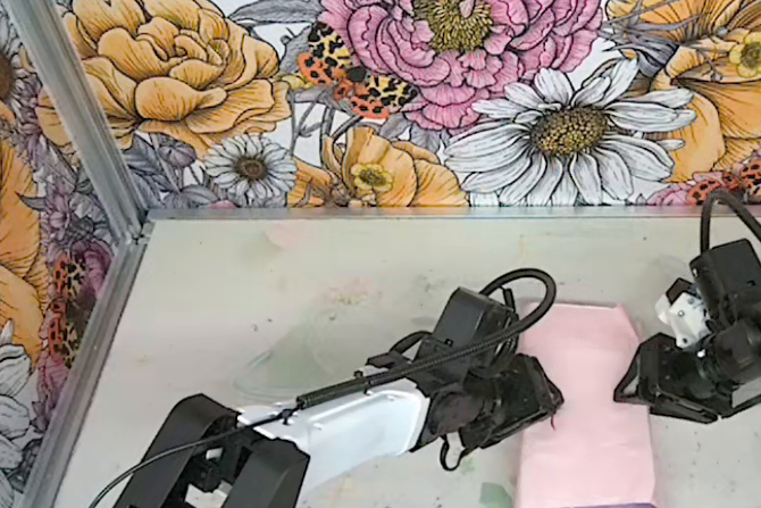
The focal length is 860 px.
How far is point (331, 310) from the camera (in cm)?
114.1
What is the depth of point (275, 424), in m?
0.56
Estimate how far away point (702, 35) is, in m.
1.08
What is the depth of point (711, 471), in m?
0.99
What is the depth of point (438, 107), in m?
1.15
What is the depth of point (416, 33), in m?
1.07
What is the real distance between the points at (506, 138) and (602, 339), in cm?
34.3
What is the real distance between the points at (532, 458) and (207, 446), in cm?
42.1
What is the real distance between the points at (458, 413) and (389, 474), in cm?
26.9
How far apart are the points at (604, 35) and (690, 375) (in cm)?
46.2
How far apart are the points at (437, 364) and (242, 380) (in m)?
0.40
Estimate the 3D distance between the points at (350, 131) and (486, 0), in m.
0.28
